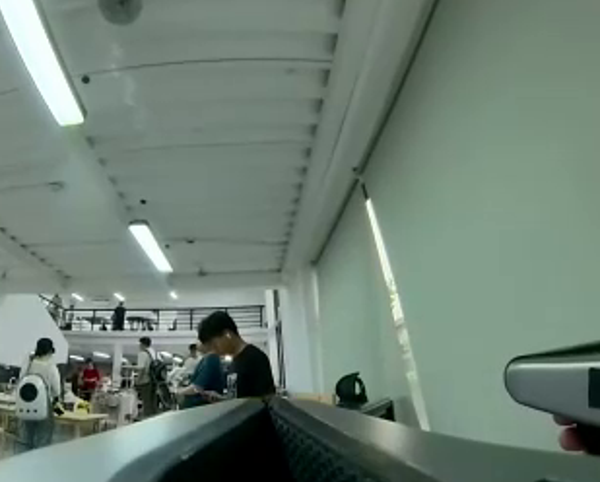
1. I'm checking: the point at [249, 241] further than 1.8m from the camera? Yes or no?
Yes
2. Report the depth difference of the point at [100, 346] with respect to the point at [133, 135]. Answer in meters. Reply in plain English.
The difference in camera distance, the point at [100, 346] minus the point at [133, 135], is 1.77m.
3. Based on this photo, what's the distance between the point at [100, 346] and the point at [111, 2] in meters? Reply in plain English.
In the real scene, the point at [100, 346] and the point at [111, 2] are separated by 4.92m, point to point.
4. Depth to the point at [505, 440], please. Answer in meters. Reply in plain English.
The photo places the point at [505, 440] at a depth of 1.05m.
